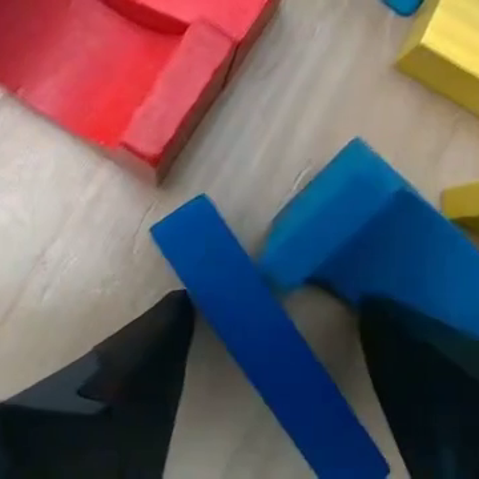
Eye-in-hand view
**Question:** Suppose an object were set at the exact midpoint of the red block at <117, 65> and the blue block at <206, 257>. Would it show up right of the red block at <117, 65> in the image?
Options: yes | no
**Answer:** yes

**Question:** When the wrist drifts right in the image from above the red block at <117, 65>, is it going away from or toward the blue block at <206, 257>?
Options: away from | toward
**Answer:** toward

